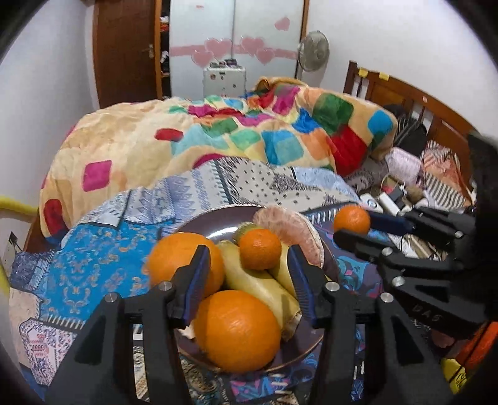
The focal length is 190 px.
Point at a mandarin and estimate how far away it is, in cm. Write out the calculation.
Pixel: (260, 249)
Edges: (239, 249), (281, 249)
Size in pixels = 281 − 239 = 42 px
True size ≈ 3.5 cm
Depth = focal length × true size ÷ size in pixels = 190 × 3.5 ÷ 42 = 15.8 cm
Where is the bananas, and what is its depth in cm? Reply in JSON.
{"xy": [258, 280], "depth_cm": 15.6}
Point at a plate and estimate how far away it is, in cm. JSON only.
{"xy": [214, 223], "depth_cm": 23.6}
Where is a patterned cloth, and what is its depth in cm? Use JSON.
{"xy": [93, 249], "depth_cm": 19.2}
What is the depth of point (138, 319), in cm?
6.0
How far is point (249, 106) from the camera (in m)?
0.891
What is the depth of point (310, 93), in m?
0.645
